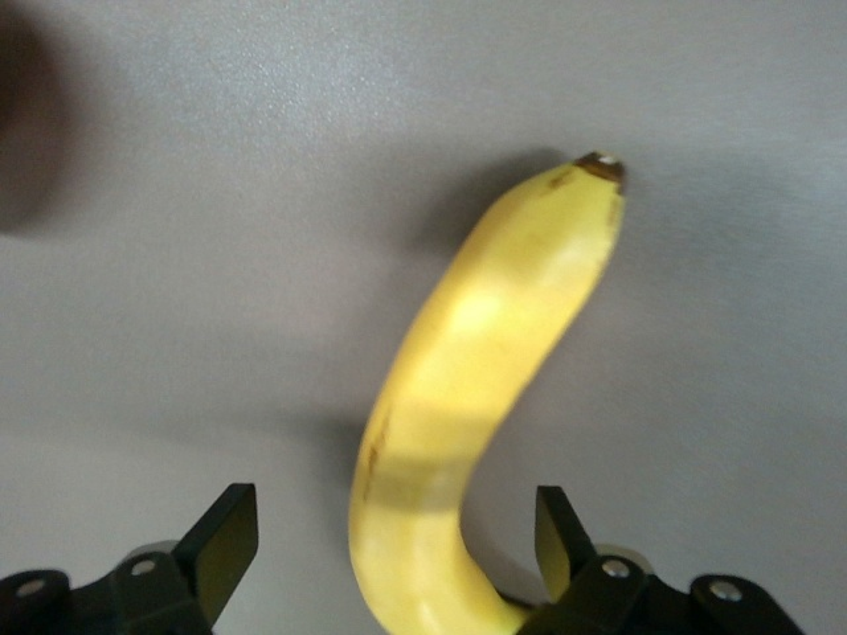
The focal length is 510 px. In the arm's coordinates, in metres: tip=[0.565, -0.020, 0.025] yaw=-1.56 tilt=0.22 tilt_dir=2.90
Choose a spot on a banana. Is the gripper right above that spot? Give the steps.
Banana: at (527, 267)
Where the gripper would land: (395, 517)
Offset right in the image ~ 0.038 m
Offset up in the image ~ 0.082 m
Image right, in the arm's axes = (cos(yaw), sin(yaw)) = (cos(-1.56), sin(-1.56)) = (0.011, -1.000)
Image up, in the arm's axes = (-sin(yaw), cos(yaw)) = (1.000, 0.011)
Move = offset right * image right + offset up * image up = 0.038 * (0.011, -1.000) + 0.082 * (1.000, 0.011) = (0.082, -0.037) m
New position = tip + move = (0.565, -0.020) + (0.082, -0.037) = (0.647, -0.057) m
Length of the move = sqrt(0.082**2 + (-0.037)**2) = 0.090 m
Lined up (within 0.02 m)? 0.090 >= 0.02, so no
